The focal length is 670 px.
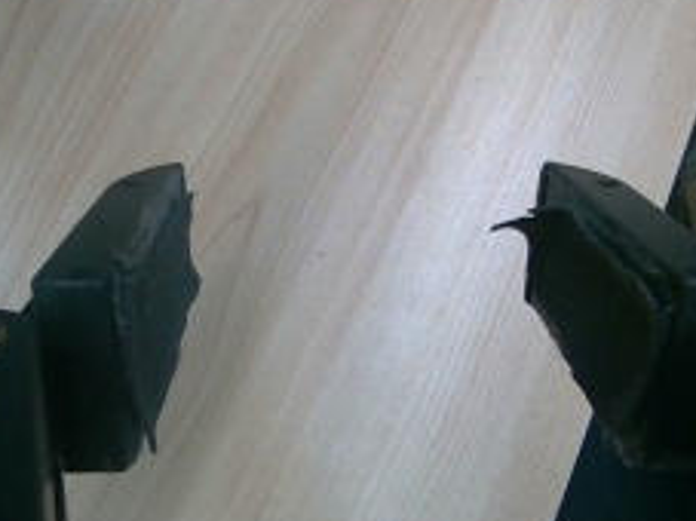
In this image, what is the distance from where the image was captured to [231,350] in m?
0.19

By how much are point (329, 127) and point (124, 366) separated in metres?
0.14

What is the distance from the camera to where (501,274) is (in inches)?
8.48

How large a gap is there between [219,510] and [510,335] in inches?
4.01

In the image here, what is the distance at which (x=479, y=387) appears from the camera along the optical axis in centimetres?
20.9

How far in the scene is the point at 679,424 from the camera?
0.265ft

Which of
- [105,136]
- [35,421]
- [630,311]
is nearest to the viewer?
[35,421]

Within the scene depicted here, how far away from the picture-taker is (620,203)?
92 millimetres

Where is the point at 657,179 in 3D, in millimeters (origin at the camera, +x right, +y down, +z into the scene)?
(106, -28, 233)

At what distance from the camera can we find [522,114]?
22.4 centimetres

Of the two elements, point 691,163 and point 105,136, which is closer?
point 105,136

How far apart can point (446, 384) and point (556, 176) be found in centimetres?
11.5

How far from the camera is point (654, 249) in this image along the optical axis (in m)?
0.08

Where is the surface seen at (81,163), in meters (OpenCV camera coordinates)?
(-0.079, -0.029, 0.191)

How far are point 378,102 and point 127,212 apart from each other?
0.446 feet

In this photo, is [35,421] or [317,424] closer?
[35,421]

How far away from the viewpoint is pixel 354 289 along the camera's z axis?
204mm

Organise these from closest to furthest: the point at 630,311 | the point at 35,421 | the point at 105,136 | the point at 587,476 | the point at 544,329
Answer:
the point at 35,421
the point at 630,311
the point at 105,136
the point at 544,329
the point at 587,476

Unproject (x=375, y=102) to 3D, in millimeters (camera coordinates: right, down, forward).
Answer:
(9, -51, 213)

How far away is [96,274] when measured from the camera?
0.245 feet

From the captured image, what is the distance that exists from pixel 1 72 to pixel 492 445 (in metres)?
0.19

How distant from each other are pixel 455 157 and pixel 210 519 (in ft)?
0.43

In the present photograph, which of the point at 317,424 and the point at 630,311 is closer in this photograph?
the point at 630,311
